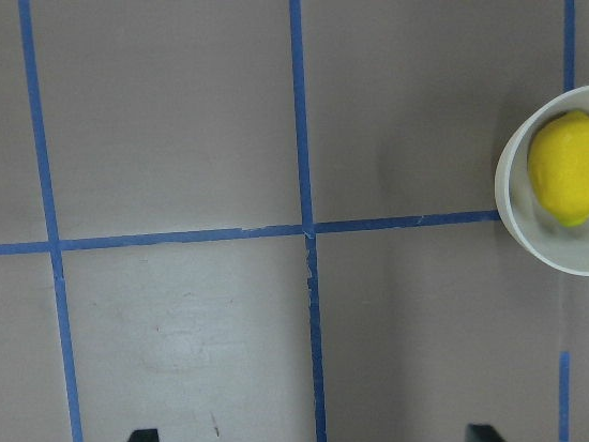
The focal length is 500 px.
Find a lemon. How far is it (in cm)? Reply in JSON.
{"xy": [569, 159], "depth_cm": 42.3}
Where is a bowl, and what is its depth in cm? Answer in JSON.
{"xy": [578, 250], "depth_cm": 47.4}
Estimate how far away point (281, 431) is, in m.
0.509
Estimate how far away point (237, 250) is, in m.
0.475
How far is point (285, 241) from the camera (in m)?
0.473
